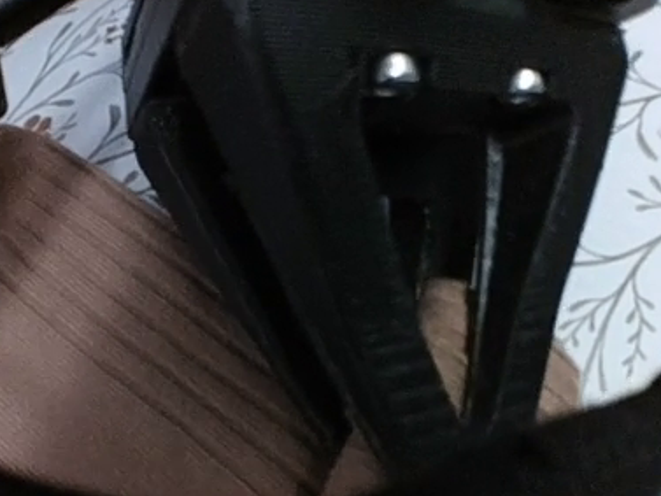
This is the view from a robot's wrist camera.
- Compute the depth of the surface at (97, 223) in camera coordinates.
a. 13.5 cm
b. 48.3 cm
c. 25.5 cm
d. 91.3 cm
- a
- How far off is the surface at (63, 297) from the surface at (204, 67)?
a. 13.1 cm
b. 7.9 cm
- b
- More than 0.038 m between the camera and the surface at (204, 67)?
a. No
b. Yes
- b
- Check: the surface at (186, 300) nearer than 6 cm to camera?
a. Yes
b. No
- b
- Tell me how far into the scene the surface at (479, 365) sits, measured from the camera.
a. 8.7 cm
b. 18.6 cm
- a
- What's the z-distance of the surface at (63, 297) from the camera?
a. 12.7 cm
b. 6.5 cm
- a
